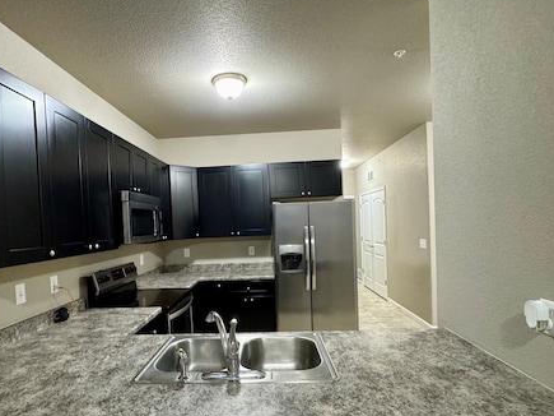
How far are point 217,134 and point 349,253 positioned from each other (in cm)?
222

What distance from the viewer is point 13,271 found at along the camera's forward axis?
5.00ft

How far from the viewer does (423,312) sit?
14.2 feet

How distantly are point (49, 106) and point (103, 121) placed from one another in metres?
1.28

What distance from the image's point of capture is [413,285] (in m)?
4.62

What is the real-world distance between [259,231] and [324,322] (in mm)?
1326

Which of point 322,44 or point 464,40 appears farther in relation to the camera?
point 322,44

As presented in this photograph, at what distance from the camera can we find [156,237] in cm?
268

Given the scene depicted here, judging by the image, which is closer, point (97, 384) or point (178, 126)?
point (97, 384)

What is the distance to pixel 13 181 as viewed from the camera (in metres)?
1.23

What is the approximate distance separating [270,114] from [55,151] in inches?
89.2

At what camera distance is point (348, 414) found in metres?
0.87

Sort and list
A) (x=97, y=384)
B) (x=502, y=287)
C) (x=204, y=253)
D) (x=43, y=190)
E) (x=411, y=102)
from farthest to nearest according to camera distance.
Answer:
(x=204, y=253)
(x=411, y=102)
(x=43, y=190)
(x=502, y=287)
(x=97, y=384)

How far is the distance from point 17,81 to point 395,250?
523 centimetres

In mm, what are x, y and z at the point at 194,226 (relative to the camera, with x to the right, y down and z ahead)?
(-1056, 250, 3733)

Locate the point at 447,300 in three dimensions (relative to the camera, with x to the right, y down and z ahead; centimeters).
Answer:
(83, 47, 156)

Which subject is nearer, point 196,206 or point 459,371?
point 459,371

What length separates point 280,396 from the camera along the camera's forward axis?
3.15 feet

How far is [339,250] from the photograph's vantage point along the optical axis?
3219 mm

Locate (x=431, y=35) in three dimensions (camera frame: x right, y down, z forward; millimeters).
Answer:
(772, -867, 1740)

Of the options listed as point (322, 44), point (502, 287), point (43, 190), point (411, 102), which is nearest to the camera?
point (502, 287)

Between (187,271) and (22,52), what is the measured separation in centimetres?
262

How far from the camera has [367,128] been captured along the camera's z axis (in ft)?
13.8
